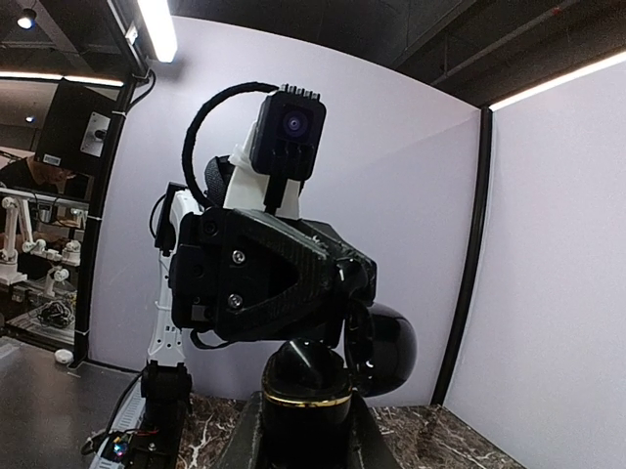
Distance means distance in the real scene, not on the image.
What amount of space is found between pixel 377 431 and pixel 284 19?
150.69 inches

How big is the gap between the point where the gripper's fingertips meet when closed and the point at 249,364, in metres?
0.743

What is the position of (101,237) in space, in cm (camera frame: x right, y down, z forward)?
(-48.4, 0.7, 70.0)

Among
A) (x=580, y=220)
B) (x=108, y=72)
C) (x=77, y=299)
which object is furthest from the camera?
(x=108, y=72)

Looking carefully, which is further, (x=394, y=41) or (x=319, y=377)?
(x=394, y=41)

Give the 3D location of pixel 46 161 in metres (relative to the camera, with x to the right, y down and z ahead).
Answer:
(-0.658, -0.188, 0.667)

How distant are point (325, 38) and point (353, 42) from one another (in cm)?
31.8

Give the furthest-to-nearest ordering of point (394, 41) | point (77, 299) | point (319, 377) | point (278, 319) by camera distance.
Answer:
point (394, 41) → point (77, 299) → point (278, 319) → point (319, 377)

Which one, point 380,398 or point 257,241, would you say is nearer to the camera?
point 257,241

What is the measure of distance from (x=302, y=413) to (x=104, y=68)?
4.758 m

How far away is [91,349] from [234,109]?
0.697 m

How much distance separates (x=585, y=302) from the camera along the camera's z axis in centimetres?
52.2

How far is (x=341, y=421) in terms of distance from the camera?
69 millimetres

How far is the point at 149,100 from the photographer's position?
713mm

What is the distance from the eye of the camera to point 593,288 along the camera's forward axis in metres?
0.509

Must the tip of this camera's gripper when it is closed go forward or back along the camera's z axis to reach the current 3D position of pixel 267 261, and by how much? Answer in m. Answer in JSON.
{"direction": "forward", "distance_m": 0.068}

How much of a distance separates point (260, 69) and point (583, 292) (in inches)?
36.05

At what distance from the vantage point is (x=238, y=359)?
768mm

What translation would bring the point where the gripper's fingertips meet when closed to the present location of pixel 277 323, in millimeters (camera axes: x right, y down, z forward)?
(-12, -14, 45)

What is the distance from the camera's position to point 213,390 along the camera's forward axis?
0.753 metres

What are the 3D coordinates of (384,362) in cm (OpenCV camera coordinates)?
(1.8, 2.9, 7.2)

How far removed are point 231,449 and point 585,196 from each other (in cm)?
82.3

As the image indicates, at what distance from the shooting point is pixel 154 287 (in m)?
0.733

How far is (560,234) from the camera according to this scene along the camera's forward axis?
2.041ft

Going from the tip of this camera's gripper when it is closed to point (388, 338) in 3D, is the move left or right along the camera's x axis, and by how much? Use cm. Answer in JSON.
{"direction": "right", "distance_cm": 1.9}

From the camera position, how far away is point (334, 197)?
82.7 centimetres

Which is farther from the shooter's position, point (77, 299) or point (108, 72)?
point (108, 72)
